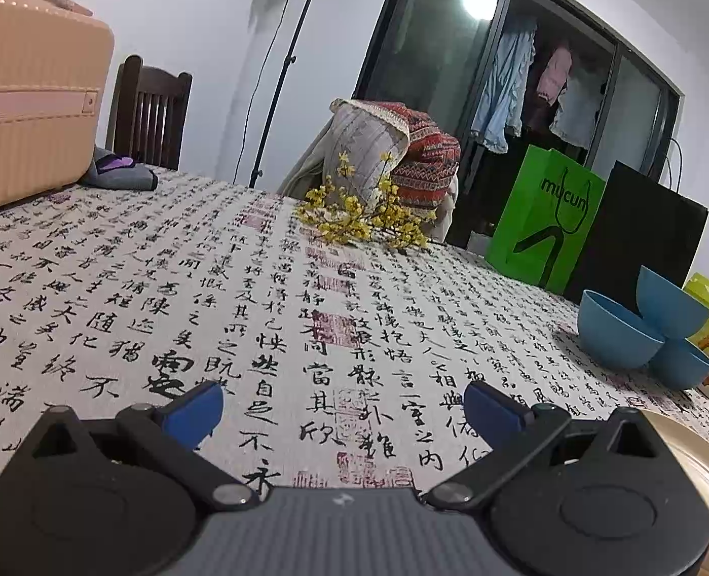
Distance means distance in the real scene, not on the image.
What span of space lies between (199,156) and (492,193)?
7.620 ft

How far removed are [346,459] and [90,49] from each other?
53.9 cm

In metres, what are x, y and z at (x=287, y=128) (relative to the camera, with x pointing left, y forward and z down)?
(0.334, 1.782, -0.808)

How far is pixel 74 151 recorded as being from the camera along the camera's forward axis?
386 mm

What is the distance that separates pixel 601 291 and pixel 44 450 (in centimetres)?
89.6

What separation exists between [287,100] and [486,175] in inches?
69.46

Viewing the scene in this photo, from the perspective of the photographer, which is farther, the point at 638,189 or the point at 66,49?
the point at 638,189

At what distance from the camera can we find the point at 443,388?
0.929ft

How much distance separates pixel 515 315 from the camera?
20.25 inches

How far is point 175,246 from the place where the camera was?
1.195 ft

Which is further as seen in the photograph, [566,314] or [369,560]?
[566,314]

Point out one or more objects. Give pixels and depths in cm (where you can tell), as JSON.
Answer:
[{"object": "plate", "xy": [708, 475]}, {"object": "bowls", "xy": [622, 331], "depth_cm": 39.6}]

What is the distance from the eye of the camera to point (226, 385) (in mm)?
212

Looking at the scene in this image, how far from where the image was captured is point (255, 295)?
32.7 cm

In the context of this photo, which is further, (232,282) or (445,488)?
(232,282)

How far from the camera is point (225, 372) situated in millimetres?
221

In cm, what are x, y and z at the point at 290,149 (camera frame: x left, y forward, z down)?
(32.5, 182.9, -70.7)

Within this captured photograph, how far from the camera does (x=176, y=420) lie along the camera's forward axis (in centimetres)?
9.7
